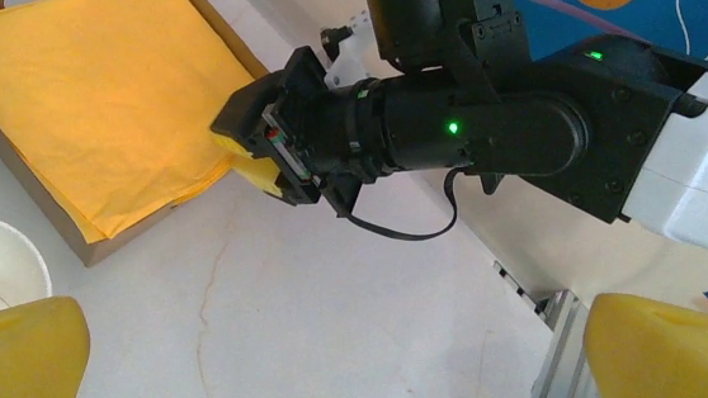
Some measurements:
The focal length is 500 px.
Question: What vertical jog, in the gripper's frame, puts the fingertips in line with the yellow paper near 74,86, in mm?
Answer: 59 millimetres down

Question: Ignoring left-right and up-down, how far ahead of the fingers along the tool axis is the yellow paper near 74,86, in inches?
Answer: 11.4 inches

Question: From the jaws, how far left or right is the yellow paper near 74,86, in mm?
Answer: 197 millimetres to the left

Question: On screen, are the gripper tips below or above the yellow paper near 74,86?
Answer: below

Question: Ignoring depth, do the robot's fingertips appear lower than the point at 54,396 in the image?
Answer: no

